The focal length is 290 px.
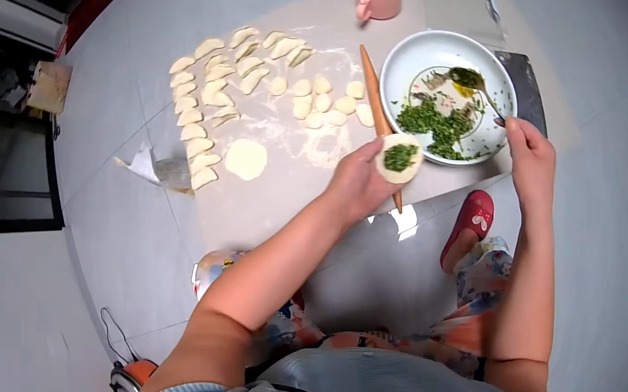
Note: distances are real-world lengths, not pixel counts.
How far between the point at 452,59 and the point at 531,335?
1.546ft

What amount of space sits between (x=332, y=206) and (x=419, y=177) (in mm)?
194

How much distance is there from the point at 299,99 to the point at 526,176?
0.398m

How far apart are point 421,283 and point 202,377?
0.712 meters

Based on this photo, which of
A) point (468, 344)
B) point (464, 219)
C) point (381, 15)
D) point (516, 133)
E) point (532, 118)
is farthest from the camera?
point (464, 219)

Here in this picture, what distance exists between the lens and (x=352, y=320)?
81.0 centimetres

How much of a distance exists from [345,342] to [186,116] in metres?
0.547

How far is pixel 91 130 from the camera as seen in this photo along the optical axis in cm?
114.2

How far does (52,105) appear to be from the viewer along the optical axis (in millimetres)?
1062

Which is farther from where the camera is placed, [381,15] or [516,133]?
[381,15]

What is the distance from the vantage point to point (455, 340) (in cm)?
38.5

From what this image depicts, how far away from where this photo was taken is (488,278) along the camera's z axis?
1.546 ft

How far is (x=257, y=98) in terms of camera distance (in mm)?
542

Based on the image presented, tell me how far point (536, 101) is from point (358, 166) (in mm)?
420

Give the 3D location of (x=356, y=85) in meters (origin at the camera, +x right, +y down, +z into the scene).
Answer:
(0.077, -0.200, 0.489)

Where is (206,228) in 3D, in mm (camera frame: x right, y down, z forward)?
(-216, 66, 548)

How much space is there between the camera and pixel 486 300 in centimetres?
38.8

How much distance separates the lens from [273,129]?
532mm

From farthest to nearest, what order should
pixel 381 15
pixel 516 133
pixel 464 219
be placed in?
pixel 464 219
pixel 381 15
pixel 516 133

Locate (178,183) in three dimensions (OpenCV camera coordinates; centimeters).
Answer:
(-38.6, -3.8, 75.6)

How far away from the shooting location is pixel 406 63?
455 millimetres

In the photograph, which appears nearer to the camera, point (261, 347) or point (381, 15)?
point (261, 347)

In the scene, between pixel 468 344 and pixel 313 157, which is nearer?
pixel 468 344
